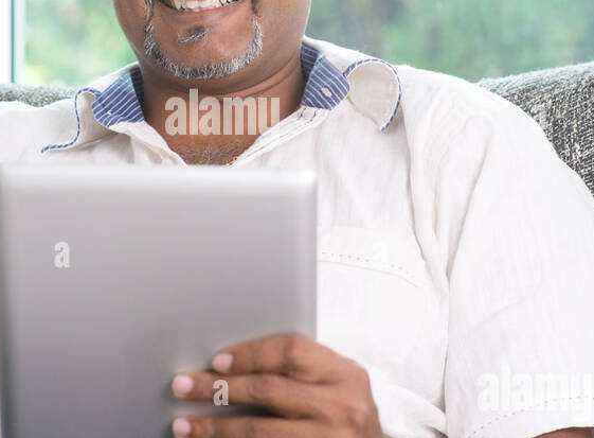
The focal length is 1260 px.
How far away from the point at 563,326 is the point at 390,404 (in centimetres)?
18

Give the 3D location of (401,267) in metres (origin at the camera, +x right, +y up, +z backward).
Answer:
(0.11, -0.05, -1.31)

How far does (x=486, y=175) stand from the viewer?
1.30m

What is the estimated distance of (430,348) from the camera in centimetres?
129

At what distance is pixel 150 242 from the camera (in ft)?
3.08

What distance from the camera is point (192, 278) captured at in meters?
0.94

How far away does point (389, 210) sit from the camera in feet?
4.40

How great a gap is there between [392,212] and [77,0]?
61.2 inches

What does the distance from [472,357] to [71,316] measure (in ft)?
1.48

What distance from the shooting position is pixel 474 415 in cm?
122

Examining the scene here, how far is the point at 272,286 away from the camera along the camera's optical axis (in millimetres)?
941

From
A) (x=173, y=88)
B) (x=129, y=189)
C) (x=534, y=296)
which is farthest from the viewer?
(x=173, y=88)

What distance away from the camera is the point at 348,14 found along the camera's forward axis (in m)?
2.61

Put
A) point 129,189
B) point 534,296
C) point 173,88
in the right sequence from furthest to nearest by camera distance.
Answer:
point 173,88 → point 534,296 → point 129,189

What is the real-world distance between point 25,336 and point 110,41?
5.93 ft

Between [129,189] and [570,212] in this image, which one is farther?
[570,212]

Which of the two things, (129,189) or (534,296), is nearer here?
(129,189)

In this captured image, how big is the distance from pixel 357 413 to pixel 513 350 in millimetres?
274

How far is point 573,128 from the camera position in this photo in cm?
154

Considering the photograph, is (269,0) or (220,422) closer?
(220,422)

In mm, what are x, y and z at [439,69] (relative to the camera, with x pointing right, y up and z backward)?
(293, 307, -2599)

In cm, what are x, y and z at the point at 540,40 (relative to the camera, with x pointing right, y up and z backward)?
(48, 35, -253)

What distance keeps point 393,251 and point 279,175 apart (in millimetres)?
399
